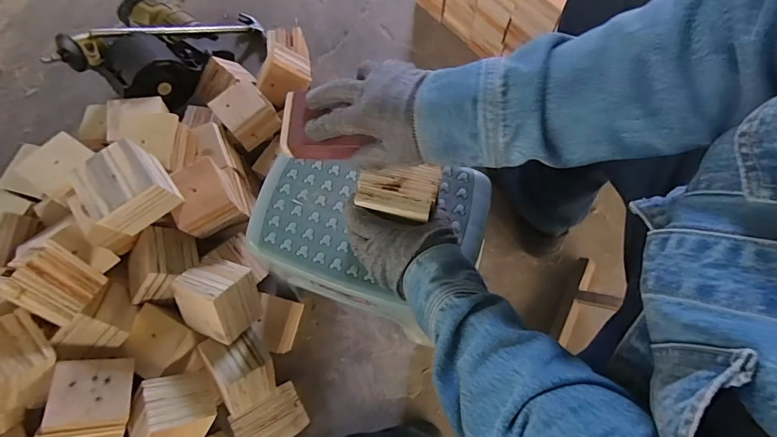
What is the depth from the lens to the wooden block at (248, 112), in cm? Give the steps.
Opposite edges: (225, 89), (269, 139)
Real size across the view ≈ 13.3 cm
Apparent size = sqrt((269 - 225)^2 + (139 - 89)^2) = 67 px
Focal length ≈ 400 px
Distance = focal length * real size / apparent size = 400 * 13.3 / 67 = 79.4 cm
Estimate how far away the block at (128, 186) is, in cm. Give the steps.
Opposite edges: (99, 151), (149, 225)
Real size across the view ≈ 13.2 cm
Apparent size = sqrt((149 - 99)^2 + (225 - 151)^2) = 89 px
Distance = focal length * real size / apparent size = 400 * 13.2 / 89 = 59.3 cm
